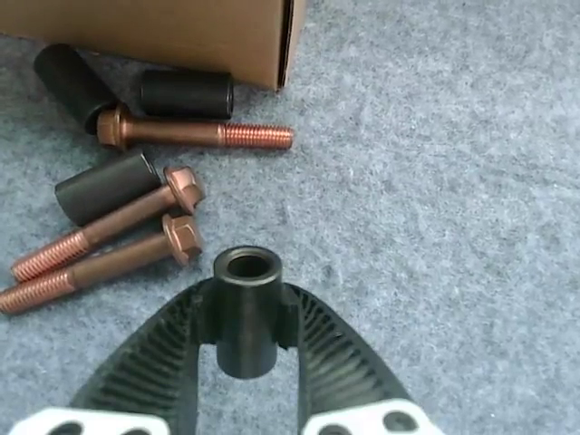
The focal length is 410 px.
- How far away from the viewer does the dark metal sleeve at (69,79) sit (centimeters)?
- 15.7 cm
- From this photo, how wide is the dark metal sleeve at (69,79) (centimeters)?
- 1.7 cm
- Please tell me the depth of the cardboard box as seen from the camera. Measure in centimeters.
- 14.2 cm
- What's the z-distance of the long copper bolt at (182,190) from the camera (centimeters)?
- 14.9 cm
